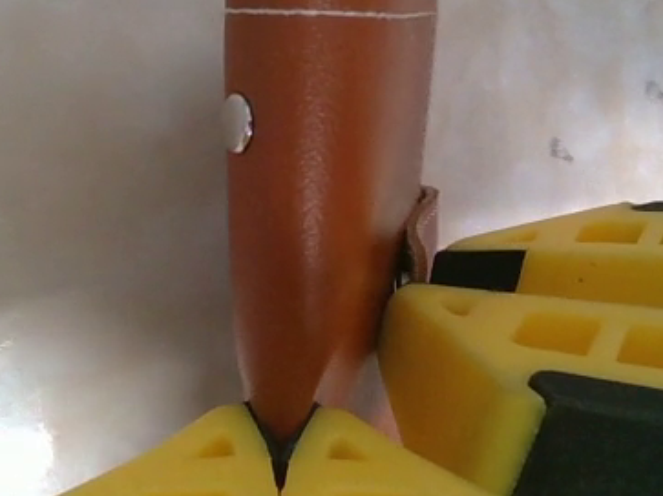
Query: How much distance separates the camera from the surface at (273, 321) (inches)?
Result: About 3.3 inches
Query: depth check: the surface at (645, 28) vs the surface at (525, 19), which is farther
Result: The surface at (645, 28)
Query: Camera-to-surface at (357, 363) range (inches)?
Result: About 4.1 inches
